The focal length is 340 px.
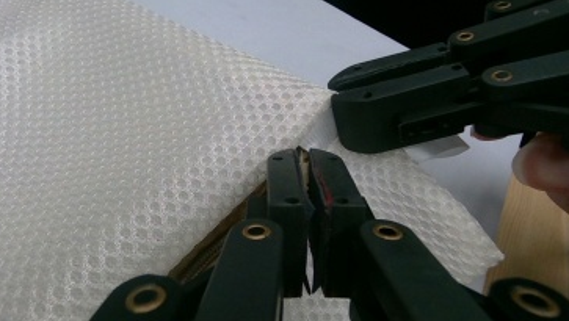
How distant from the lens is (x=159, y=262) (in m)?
0.093

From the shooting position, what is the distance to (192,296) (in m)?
0.061

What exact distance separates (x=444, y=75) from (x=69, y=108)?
151 mm

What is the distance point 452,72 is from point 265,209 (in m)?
0.073

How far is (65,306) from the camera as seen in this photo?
0.083 m

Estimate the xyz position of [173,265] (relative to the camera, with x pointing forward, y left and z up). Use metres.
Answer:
(0.094, 0.031, -0.030)

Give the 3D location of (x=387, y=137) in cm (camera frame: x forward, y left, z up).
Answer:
(12.1, -3.6, 0.8)

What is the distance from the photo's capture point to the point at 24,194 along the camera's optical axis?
118 mm

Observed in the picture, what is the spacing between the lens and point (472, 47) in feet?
0.398

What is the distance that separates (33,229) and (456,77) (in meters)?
0.141

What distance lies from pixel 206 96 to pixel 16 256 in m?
0.079

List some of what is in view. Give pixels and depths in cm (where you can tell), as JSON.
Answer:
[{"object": "mesh", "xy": [108, 129]}, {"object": "thin brownish strip", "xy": [206, 249], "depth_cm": 10.0}]

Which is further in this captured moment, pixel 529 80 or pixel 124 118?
pixel 124 118

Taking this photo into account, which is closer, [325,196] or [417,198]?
[325,196]

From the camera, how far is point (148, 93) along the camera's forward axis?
139 millimetres

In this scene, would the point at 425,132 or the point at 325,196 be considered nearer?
the point at 325,196

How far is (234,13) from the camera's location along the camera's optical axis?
0.266 meters

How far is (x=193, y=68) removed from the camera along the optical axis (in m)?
0.136
